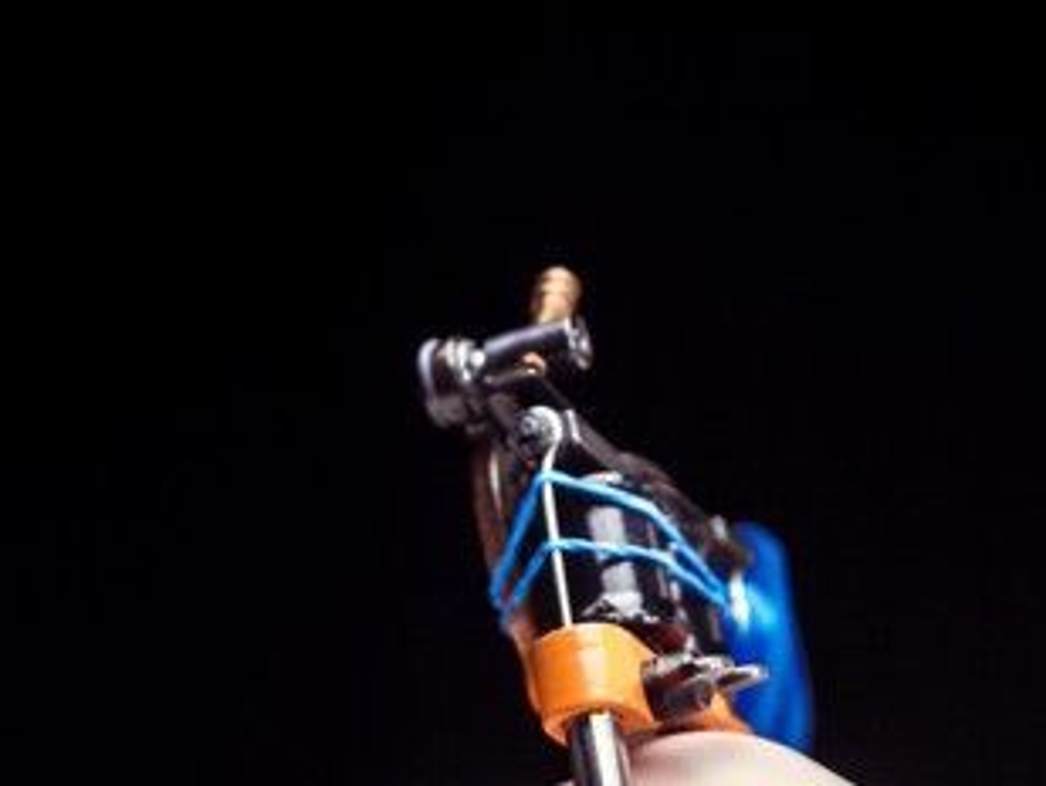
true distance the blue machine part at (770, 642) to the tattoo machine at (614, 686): 72 mm
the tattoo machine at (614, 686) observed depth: 534 mm
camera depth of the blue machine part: 601 mm
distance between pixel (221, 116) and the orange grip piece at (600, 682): 297 mm
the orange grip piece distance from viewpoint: 533 mm
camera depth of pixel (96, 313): 805 mm
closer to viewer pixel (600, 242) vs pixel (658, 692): Pixel (658, 692)
